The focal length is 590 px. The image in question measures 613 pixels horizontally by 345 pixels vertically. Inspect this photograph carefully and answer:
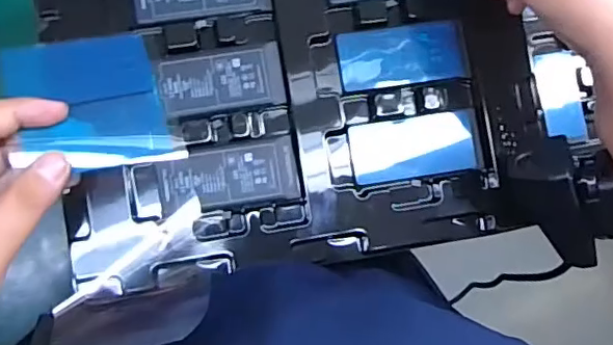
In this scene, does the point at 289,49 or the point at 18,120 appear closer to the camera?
the point at 18,120

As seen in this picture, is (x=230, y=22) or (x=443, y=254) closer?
(x=230, y=22)

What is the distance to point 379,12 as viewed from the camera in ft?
1.139

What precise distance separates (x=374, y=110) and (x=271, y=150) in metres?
0.065

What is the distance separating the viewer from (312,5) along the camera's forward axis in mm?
343

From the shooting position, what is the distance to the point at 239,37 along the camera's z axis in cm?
33.8

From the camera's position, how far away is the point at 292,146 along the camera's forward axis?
1.093 feet

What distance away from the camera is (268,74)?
0.336 m

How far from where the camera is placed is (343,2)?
13.63 inches

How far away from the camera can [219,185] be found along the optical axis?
0.328 m

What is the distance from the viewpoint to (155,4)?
335 millimetres

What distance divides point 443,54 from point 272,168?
12.2 centimetres

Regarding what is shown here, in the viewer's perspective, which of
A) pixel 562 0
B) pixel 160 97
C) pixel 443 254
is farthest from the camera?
pixel 443 254

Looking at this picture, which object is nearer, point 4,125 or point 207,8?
point 4,125

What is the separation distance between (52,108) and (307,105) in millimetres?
134

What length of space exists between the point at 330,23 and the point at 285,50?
0.107ft

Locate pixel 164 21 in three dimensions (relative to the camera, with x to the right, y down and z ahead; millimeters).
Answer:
(-81, -86, 335)

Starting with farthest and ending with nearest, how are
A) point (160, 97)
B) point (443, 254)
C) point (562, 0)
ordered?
point (443, 254), point (160, 97), point (562, 0)

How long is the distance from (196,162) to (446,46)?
6.37 inches

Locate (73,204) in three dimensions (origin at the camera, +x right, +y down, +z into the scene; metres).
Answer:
(-0.133, 0.018, 0.335)

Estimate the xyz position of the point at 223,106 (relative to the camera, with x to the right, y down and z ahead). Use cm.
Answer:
(-4.7, -3.7, 33.3)

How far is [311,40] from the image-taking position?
33.7 centimetres
